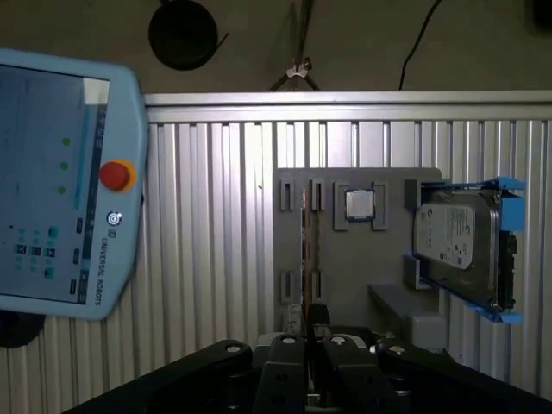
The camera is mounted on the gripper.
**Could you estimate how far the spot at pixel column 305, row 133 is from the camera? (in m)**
0.419 metres

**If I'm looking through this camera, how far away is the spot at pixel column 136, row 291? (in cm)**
42.7 centimetres

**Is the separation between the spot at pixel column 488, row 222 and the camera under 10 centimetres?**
Nope

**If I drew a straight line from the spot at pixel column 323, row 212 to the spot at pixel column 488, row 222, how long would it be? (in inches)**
7.0 inches

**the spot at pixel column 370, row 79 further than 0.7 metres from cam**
Yep

